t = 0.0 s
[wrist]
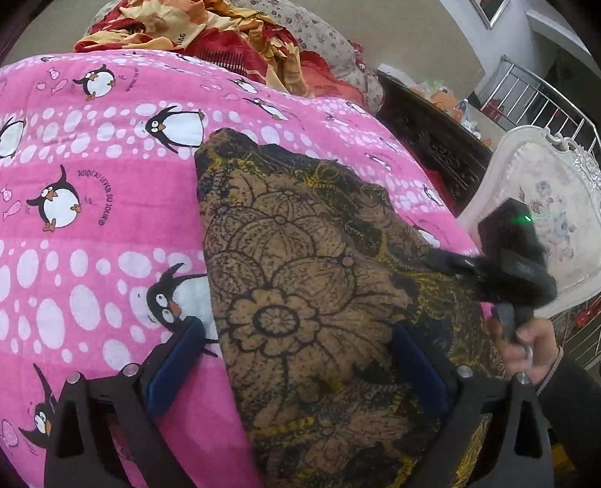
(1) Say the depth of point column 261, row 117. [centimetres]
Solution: 20.1 centimetres.
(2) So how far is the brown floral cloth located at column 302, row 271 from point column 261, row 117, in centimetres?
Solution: 17.1 centimetres.
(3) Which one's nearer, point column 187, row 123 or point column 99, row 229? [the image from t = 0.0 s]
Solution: Point column 99, row 229.
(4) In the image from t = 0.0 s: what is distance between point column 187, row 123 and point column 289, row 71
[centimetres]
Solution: 67.1 centimetres.
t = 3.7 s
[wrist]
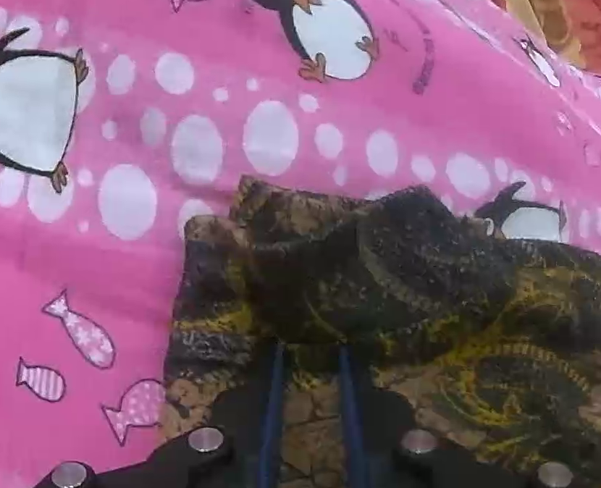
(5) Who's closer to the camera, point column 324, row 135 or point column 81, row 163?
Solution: Point column 81, row 163.
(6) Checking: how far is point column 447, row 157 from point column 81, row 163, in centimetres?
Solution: 12.2 centimetres.
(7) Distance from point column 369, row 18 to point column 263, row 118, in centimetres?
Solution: 6.0 centimetres.
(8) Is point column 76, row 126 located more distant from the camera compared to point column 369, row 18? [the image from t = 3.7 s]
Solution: No.
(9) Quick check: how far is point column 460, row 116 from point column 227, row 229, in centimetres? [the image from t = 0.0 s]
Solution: 158.9 centimetres.
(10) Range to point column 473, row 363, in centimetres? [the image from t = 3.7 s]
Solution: 11.0 centimetres.
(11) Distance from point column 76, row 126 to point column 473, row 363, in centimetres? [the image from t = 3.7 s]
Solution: 13.4 centimetres.
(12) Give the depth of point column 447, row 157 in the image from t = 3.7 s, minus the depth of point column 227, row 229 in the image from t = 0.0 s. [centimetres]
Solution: 4.6 centimetres.
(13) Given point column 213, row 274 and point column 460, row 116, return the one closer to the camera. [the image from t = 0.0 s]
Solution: Point column 213, row 274.
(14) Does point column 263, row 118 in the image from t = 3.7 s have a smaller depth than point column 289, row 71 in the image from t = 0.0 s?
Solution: Yes.
